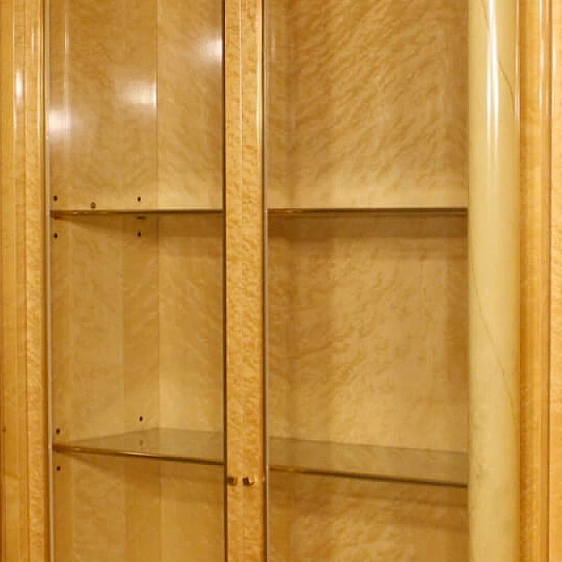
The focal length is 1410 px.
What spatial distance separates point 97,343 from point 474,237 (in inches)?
38.6

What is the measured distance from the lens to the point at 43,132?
276 cm

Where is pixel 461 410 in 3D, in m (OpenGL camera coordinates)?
(0.34, -0.25, -2.68)

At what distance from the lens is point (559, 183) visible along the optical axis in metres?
2.25

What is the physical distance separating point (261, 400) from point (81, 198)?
60 centimetres

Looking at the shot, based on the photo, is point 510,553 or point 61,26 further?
point 61,26

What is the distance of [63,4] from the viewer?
2789mm

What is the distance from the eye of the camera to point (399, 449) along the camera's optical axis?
2.74 m

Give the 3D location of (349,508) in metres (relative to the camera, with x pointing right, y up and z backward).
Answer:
(0.13, -0.44, -2.72)

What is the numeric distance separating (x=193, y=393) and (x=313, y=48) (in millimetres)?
779

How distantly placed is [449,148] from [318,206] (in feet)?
0.95

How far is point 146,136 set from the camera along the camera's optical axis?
2.97 metres

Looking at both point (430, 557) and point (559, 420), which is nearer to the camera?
point (559, 420)

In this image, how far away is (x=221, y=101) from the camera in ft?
9.29

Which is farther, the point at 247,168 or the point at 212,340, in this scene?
the point at 212,340

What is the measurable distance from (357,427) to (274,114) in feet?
2.14

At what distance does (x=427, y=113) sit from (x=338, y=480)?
719 millimetres

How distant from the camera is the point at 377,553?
9.09 ft

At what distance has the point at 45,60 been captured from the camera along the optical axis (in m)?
2.76

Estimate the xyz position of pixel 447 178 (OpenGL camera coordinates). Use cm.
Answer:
(32, 20, -268)

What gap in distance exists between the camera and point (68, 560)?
283 centimetres
